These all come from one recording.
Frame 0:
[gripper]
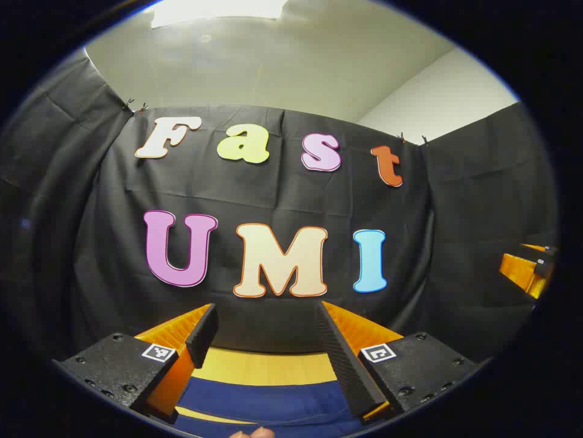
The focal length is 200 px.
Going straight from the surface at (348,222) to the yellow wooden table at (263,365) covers 73.6cm.
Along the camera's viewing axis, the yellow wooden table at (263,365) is 53.8cm out.
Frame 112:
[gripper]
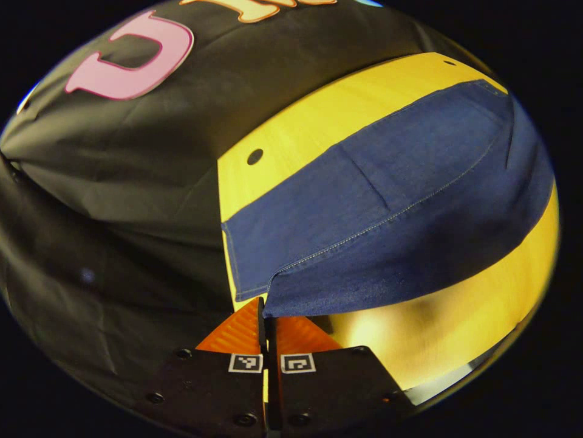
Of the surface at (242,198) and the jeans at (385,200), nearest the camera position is the jeans at (385,200).
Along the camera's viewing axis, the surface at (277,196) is 38.0cm out.
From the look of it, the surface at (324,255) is 27.6cm from the camera.
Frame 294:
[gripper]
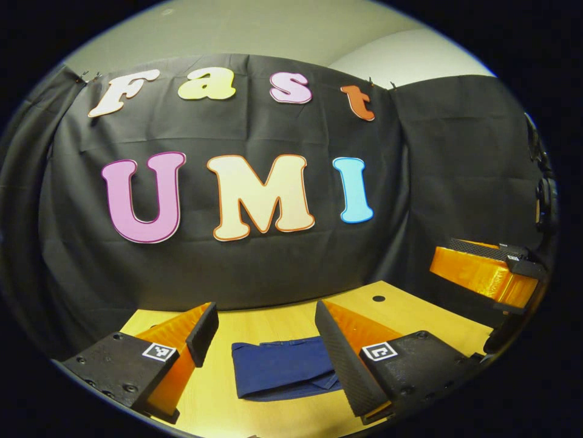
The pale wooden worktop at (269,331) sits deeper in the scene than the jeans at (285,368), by 17.3cm.
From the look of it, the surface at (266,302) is 65.1cm from the camera.
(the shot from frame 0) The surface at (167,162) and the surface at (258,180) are 41.7cm apart.
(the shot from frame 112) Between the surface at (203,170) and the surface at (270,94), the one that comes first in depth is the surface at (270,94).
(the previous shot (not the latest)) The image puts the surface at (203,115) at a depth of 48.3cm.
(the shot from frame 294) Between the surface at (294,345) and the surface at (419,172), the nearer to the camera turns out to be the surface at (294,345).
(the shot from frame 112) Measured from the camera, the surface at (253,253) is 35.4cm away.
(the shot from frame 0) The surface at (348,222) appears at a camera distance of 76.8cm.
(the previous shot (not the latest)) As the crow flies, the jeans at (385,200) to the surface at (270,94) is 52.7cm.
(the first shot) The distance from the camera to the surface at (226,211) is 69.7cm.
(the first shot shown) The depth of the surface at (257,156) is 72.7cm.
